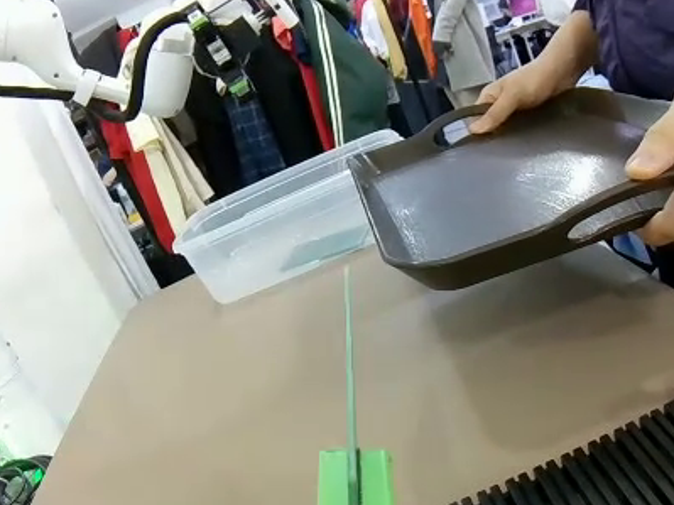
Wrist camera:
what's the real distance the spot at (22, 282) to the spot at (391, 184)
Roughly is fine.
Roughly 1.62 metres
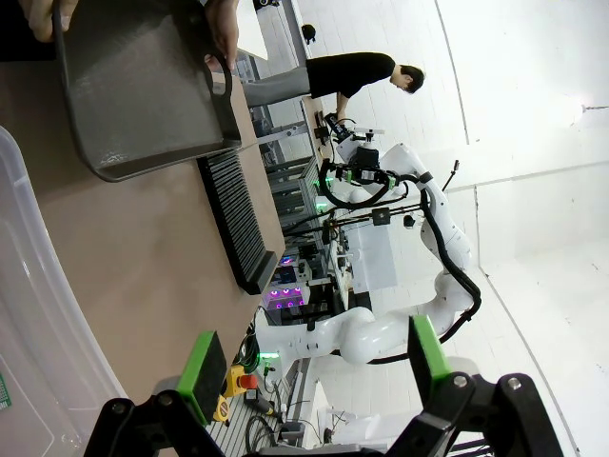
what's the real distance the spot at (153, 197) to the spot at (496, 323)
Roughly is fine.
Roughly 4.07 metres
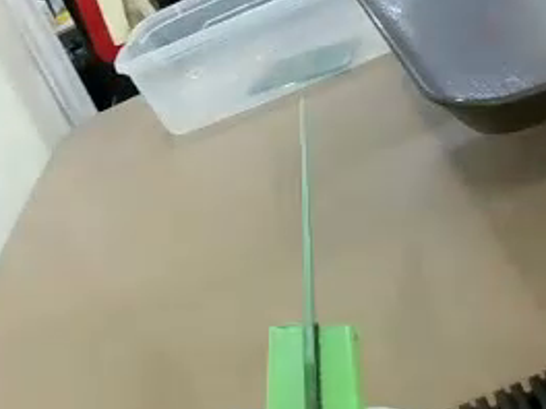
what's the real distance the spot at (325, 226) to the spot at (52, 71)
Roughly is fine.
Roughly 1.81 metres
